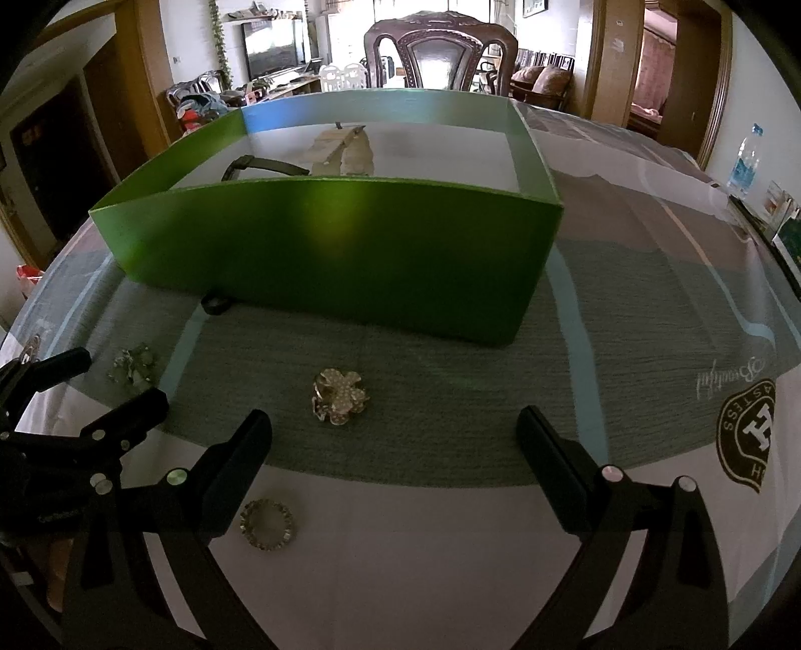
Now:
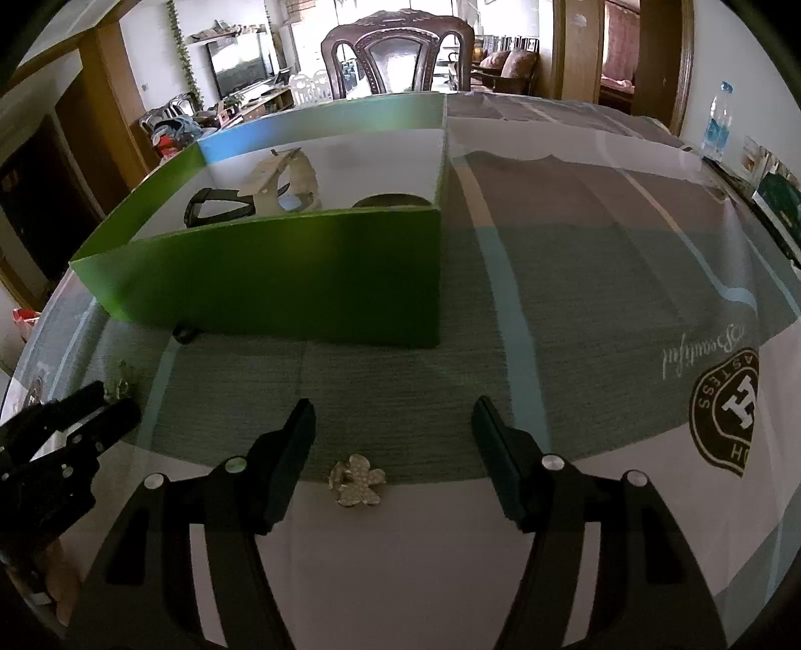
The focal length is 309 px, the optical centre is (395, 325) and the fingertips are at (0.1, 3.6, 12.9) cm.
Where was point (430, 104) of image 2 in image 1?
[498, 105]
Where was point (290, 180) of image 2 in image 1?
[346, 158]
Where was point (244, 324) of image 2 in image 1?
[294, 300]
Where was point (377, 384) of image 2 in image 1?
[447, 380]
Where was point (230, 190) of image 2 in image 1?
[274, 161]
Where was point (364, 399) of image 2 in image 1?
[433, 395]
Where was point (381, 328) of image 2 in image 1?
[458, 322]
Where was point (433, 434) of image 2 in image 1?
[504, 437]
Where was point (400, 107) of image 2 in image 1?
[464, 104]
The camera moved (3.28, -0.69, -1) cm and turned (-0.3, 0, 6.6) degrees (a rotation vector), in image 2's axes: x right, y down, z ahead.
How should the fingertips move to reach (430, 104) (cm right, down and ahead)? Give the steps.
In image 1: (498, 105)
Lens distortion: too large to triangulate
Depth ≈ 21.3 cm
Right of the camera ≈ 3.0 cm
Down from the camera ≈ -18.9 cm
Offset = (right, down, depth) - fingertips = (3.0, -18.9, 21.3) - (0.1, 3.6, 12.9) = (2.9, -22.5, 8.4) cm
Between the fingers? no
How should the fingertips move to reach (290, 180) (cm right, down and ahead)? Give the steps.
In image 1: (346, 158)
Lens distortion: too large to triangulate
Depth ≈ 21.4 cm
Right of the camera ≈ -8.3 cm
Down from the camera ≈ -11.4 cm
Offset = (right, down, depth) - fingertips = (-8.3, -11.4, 21.4) - (0.1, 3.6, 12.9) = (-8.4, -15.0, 8.5) cm
Between the fingers? no
